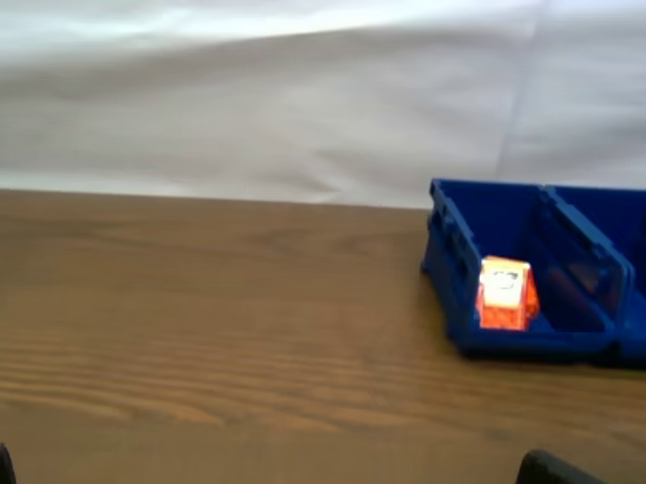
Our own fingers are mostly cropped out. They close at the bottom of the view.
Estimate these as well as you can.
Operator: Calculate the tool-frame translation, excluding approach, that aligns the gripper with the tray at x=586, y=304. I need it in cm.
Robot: 21.9 cm right; 9.9 cm down
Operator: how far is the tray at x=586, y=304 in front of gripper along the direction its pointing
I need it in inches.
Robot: Approx. 10.5 in
